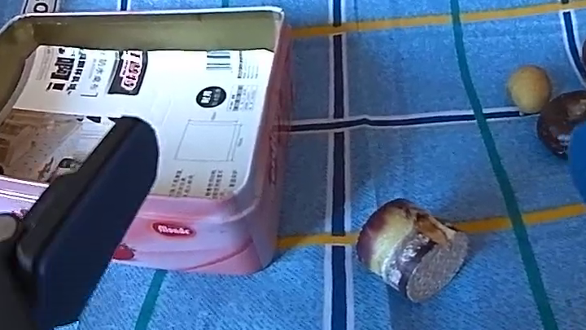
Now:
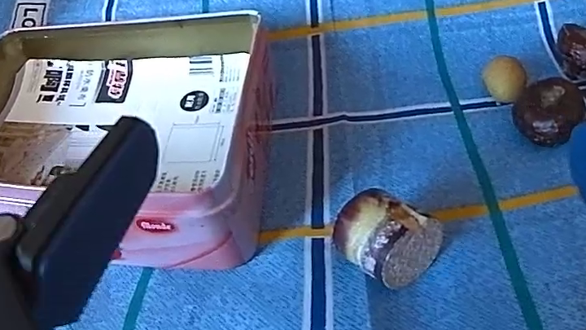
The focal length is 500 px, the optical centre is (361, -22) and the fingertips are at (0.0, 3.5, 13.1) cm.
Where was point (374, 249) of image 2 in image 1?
[400, 262]
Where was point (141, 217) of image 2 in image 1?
[155, 220]
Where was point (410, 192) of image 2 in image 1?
[433, 202]
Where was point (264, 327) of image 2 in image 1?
out of view
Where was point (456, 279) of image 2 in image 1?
[478, 292]
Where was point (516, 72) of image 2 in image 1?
[541, 82]
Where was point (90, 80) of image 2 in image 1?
[103, 69]
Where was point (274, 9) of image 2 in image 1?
[296, 5]
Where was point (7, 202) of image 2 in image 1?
[11, 196]
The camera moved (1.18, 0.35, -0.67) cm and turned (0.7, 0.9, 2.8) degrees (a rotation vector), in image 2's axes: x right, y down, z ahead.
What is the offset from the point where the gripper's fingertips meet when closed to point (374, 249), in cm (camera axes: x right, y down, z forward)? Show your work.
In image 1: (400, 262)
Lens distortion: too large to triangulate
Depth by eye ≈ 16.4 cm
Right of the camera ≈ 0.5 cm
Down from the camera ≈ 9.9 cm
Offset = (right, down, depth) - fingertips = (0.5, 9.9, 16.4) - (0.0, 3.5, 13.1) = (0.5, 6.4, 3.3) cm
Between the fingers? no
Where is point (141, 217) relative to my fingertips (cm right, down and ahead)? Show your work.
In image 1: (155, 220)
Lens distortion: significant, but it mostly cancels in the depth
With the camera's turn undone = (155, 220) rotated by (-0.7, -0.9, -2.8) degrees = (157, 239)
Parallax in y = 239 - 217 = 22 px
Pixels from centre = 239 - (-22) = 261 px
Depth = (focal length × move down - pixels from centre × move ahead) / parallax = (500 × 0.35 - 261 × (-0.67)) / 22 = (175 - (-174.87)) / 22 = 349.87 / 22 = 15.9 cm
Right of the camera ≈ -8.3 cm
Down from the camera ≈ 8.9 cm
Offset = (right, down, depth) - fingertips = (-8.3, 8.9, 15.9) - (0.0, 3.5, 13.1) = (-8.3, 5.4, 2.8) cm
Between the fingers? no
